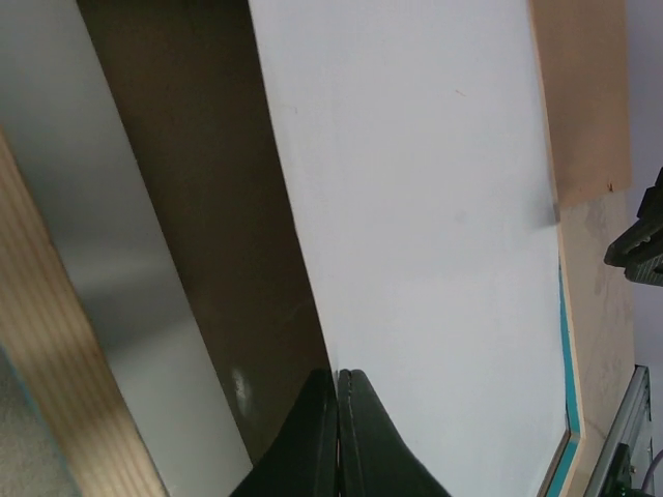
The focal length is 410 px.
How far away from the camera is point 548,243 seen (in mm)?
282

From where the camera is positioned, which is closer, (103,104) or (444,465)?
(103,104)

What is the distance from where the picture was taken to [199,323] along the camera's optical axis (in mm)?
124

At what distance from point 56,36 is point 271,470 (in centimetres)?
11.1

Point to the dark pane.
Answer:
(228, 227)

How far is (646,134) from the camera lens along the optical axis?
25.21 inches

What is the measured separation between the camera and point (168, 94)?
117mm

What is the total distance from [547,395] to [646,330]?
575mm

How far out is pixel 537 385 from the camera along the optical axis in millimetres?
273

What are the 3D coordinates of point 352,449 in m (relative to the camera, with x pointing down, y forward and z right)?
(0.030, 0.060, 0.003)

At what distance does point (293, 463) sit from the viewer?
0.055 metres

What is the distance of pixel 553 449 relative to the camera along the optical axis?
307 millimetres

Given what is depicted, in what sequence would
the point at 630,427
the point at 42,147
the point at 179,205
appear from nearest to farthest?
the point at 42,147 < the point at 179,205 < the point at 630,427

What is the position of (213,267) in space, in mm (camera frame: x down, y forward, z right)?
(6, 127, -37)

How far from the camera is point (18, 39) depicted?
0.093m

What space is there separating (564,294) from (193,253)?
29.4 centimetres

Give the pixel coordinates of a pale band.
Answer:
(114, 269)

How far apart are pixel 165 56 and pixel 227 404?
0.354 feet
